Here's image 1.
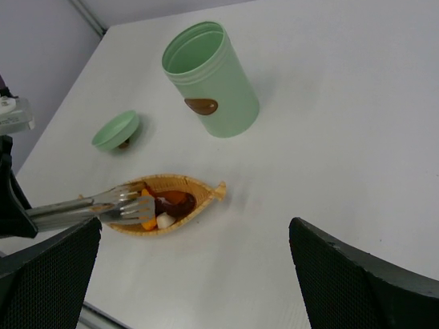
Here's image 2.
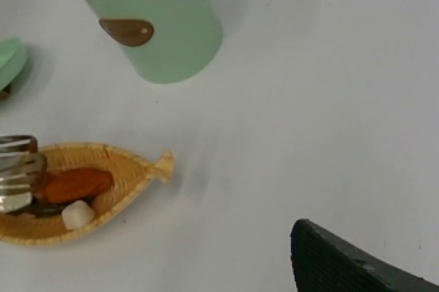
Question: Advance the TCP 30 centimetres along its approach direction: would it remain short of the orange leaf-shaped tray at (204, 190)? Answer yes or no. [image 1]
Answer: no

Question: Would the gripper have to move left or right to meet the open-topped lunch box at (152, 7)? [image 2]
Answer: right

